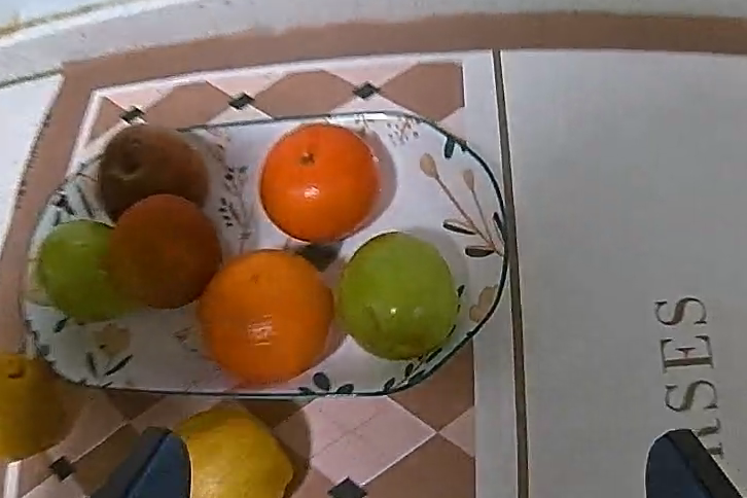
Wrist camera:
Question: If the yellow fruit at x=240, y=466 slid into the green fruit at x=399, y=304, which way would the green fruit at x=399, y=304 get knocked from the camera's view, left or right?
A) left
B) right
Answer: B) right

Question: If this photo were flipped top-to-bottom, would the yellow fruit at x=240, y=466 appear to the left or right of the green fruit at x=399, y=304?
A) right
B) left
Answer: B) left

